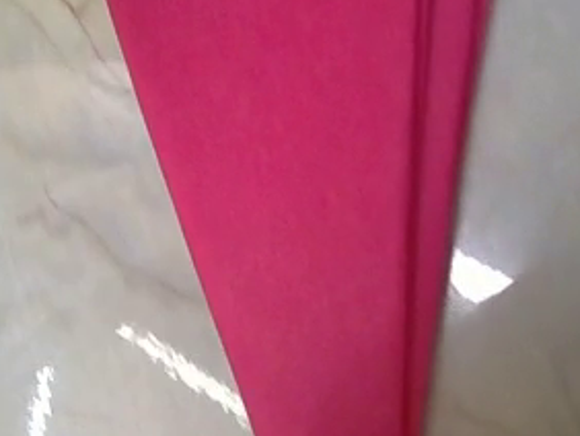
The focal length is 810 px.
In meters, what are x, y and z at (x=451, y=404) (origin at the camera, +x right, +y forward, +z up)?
(0.014, 0.068, -0.016)

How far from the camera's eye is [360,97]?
0.210 ft

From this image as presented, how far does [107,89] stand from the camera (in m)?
0.083

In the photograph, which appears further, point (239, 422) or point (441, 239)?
point (239, 422)

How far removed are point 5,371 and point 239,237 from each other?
0.055 meters

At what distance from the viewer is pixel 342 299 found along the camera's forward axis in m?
0.070

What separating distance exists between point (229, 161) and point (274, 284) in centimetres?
1.2

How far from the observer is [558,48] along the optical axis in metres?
0.056

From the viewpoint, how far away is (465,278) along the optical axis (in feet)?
0.211

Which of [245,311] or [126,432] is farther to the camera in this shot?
[126,432]

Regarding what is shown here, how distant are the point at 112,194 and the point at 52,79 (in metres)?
0.014

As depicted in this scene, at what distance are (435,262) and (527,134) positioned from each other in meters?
0.012

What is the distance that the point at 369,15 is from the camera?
62mm

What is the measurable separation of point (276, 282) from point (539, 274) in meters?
0.024

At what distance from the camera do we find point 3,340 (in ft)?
0.362

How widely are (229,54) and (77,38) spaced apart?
0.069ft

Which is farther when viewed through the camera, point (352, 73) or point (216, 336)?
point (216, 336)

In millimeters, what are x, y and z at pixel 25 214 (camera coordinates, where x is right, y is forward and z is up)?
(-32, 98, 0)

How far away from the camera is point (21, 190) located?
0.097m

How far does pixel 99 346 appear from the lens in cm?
9.7

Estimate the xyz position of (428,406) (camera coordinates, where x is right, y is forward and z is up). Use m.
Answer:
(0.012, 0.070, -0.017)
